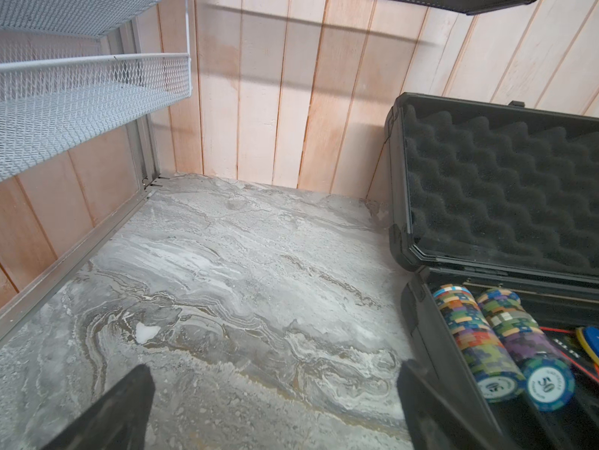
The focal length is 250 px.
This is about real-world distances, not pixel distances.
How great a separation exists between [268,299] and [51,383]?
0.179 meters

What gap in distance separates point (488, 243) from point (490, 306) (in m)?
0.080

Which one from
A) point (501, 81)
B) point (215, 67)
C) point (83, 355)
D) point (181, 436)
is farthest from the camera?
point (501, 81)

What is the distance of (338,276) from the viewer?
30.3cm

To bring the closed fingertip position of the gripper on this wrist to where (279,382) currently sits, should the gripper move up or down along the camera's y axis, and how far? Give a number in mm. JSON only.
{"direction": "down", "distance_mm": 65}

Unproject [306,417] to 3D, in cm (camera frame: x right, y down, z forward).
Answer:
(0.5, 13.1, 18.2)

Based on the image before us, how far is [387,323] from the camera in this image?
261mm

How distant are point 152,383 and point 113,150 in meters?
0.358

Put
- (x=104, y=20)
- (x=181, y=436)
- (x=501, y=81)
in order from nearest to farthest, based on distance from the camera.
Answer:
1. (x=181, y=436)
2. (x=104, y=20)
3. (x=501, y=81)

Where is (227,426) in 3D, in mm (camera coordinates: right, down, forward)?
(-50, 130, 167)

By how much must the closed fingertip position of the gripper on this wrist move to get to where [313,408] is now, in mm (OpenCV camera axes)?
(19, 76, 94)

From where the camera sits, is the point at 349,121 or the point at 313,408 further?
the point at 349,121

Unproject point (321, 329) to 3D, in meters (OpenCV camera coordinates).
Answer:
(0.020, 0.094, 0.242)

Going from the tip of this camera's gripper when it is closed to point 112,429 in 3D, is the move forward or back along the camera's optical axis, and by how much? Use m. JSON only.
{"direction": "back", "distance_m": 0.029}

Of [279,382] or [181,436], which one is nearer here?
[181,436]

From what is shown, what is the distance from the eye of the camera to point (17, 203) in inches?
8.99

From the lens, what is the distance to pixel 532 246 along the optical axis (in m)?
0.306

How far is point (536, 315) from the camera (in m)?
0.266

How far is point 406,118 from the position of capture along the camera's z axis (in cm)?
34.5

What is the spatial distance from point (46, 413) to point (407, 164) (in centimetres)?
39.9

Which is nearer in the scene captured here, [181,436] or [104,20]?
[181,436]

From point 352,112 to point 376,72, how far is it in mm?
58

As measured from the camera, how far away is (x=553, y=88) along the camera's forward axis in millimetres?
406

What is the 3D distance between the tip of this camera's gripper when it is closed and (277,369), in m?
0.126

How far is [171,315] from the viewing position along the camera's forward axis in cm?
22.3

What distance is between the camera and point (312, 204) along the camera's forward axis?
43.2 centimetres

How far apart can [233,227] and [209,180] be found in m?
0.143
